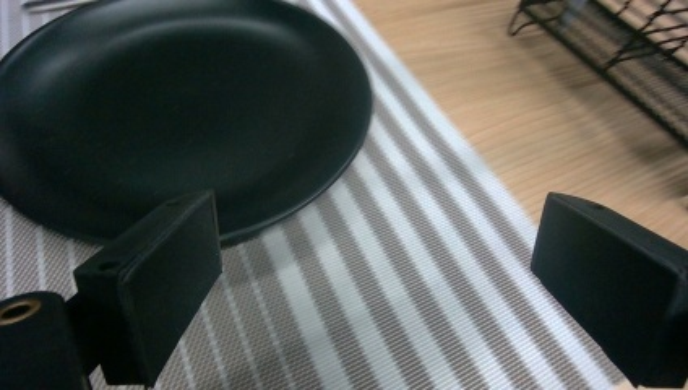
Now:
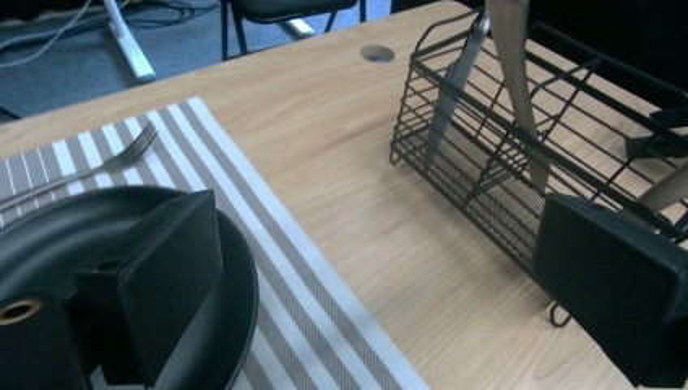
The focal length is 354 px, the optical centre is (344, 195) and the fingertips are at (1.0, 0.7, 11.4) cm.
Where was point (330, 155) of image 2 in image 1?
[441, 16]
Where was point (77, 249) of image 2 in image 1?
[174, 36]
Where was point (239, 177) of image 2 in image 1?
[345, 18]
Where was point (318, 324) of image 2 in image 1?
[427, 156]
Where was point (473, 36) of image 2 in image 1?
out of view
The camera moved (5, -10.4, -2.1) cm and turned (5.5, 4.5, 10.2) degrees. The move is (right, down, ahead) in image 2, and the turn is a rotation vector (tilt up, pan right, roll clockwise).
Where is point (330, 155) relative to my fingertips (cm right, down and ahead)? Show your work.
Same point in image 1: (441, 16)
Lens distortion: small
Corrected for the turn = (441, 16) rotated by (-5.5, -4.5, -10.2) degrees = (380, 48)
Disparity in y = 48 - 155 = -107 px
Pixels from centre = 48 - 195 = -147 px
Depth = (focal length * move down - pixels from centre * move ahead) / disparity = (354 * (-10.4) - (-147) * (-2.1)) / (-107) = (-3681.6 - 308.7) / (-107) = -3990.3 / (-107) = 37.3 cm
Right of the camera = (x - centre x) * depth / focal length = (330 - 344) * 37.3 / 354 = -1.5 cm
Down from the camera = (y - centre y) * depth / focal length = (155 - 195) * 37.3 / 354 = -4.2 cm
Offset = (right, down, depth) - fingertips = (-1.5, -4.2, 37.3) - (1.0, 0.7, 11.4) = (-2.5, -4.9, 25.9) cm
Would closing now pinch that exact spot? no
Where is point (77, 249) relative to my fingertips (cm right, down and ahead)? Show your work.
Same point in image 1: (174, 36)
Lens distortion: small
Corrected for the turn = (174, 36) rotated by (-5.5, -4.5, -10.2) degrees = (122, 104)
Disparity in y = 104 - 249 = -145 px
Pixels from centre = 104 - 195 = -91 px
Depth = (focal length * move down - pixels from centre * move ahead) / disparity = (354 * (-10.4) - (-91) * (-2.1)) / (-145) = (-3681.6 - 191.1) / (-145) = -3872.7 / (-145) = 26.7 cm
Right of the camera ≈ -20.4 cm
Down from the camera ≈ 4.1 cm
Offset = (right, down, depth) - fingertips = (-20.4, 4.1, 26.7) - (1.0, 0.7, 11.4) = (-21.4, 3.4, 15.3) cm
Would closing now pinch that exact spot? no
